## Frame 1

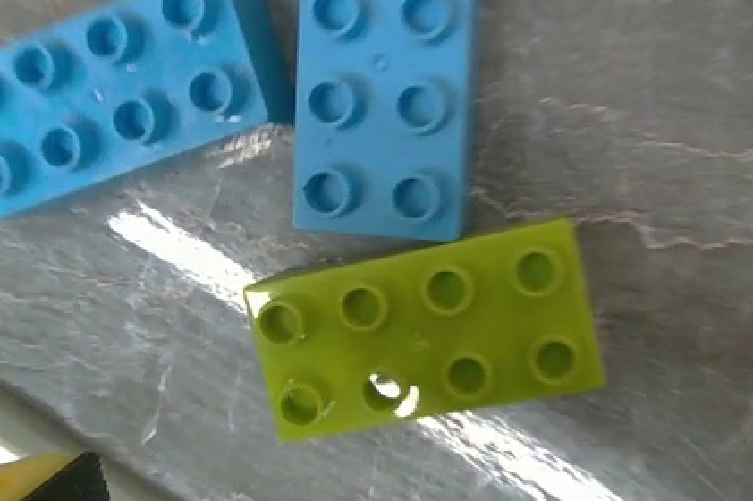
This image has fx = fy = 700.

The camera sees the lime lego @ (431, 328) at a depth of one hundred twenty-eight millimetres.
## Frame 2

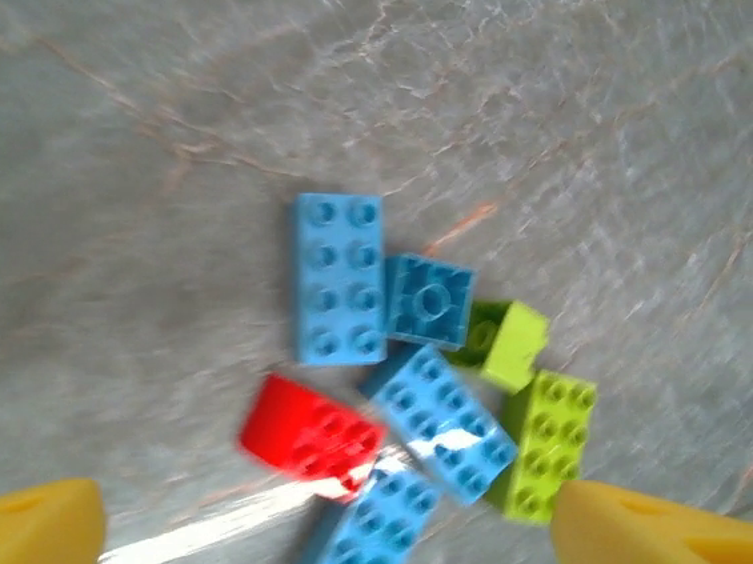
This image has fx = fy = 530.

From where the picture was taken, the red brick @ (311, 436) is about one hundred ninety-four millimetres away.
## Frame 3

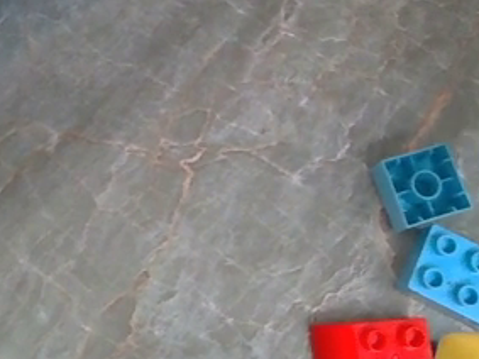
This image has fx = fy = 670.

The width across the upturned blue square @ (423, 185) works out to thirty-seven millimetres.
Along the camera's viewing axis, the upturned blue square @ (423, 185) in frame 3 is three hundred six millimetres out.
